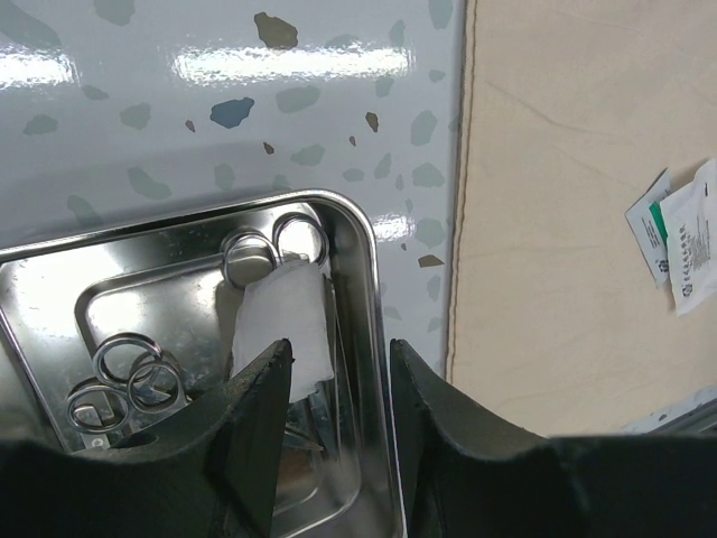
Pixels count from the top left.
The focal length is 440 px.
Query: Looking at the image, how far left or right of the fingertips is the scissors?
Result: left: 4.0in
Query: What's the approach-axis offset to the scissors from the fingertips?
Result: 0.6in
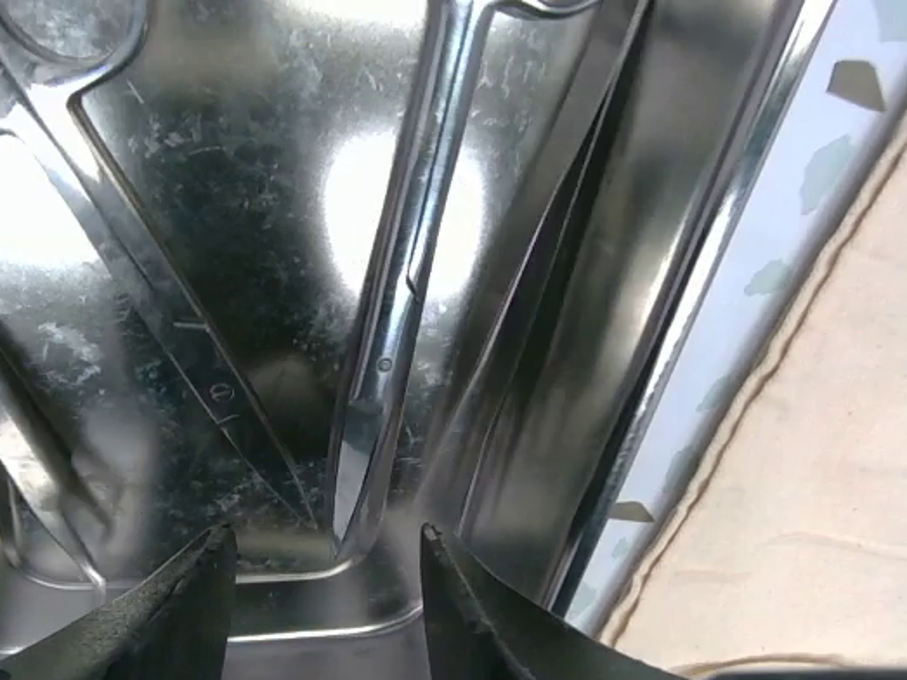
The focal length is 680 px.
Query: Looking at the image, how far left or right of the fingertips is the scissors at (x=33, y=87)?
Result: left: 1.9in
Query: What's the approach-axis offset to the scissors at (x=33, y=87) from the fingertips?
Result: 1.4in
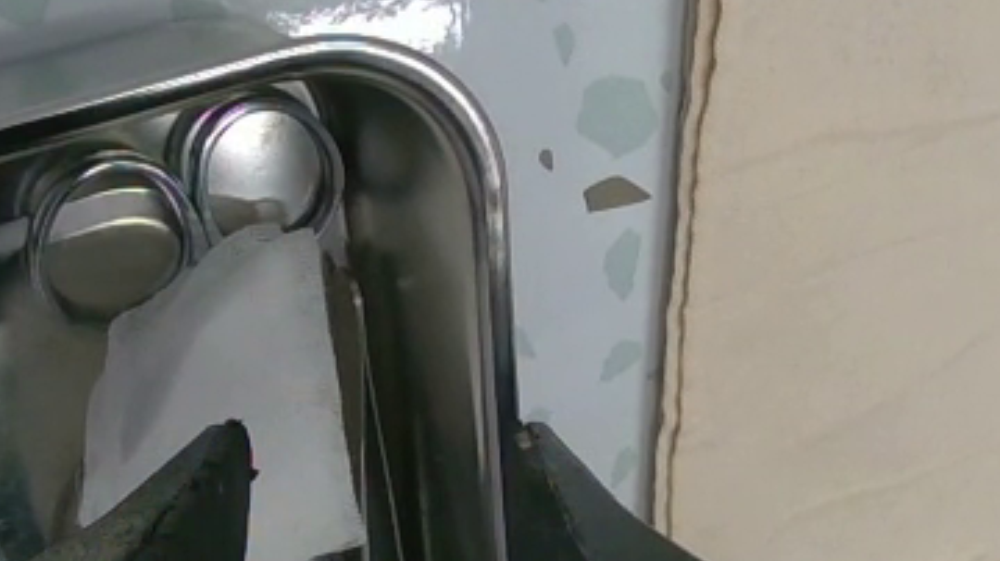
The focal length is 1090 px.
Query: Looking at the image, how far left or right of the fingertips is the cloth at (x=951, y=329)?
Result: right: 6.2in
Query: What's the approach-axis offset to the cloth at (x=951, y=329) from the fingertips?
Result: 4.4in
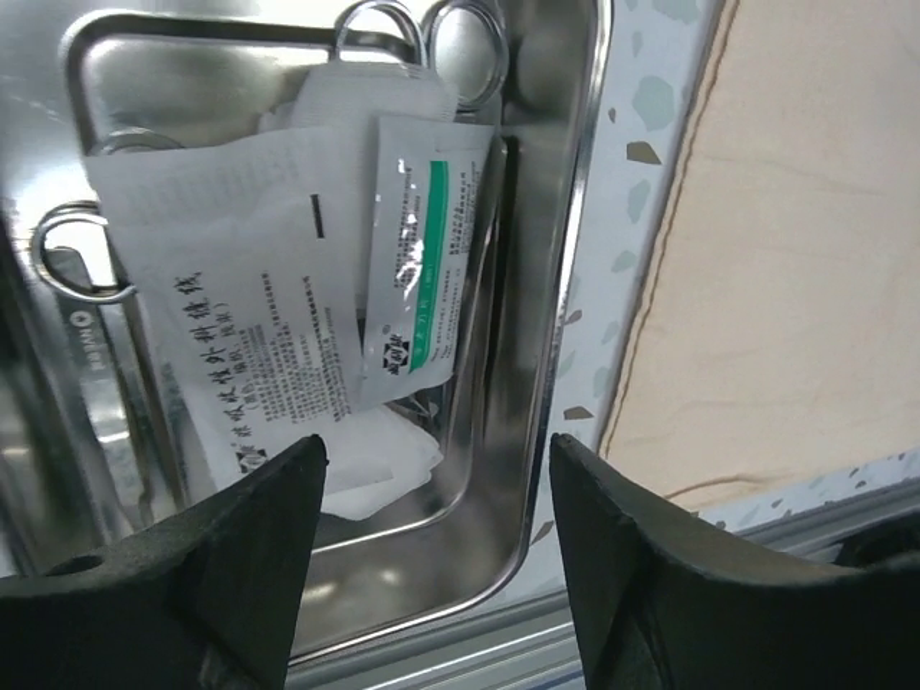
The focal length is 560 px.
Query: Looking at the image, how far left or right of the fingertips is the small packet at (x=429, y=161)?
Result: left: 0.1in
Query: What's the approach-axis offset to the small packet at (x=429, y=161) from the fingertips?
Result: 2.7in
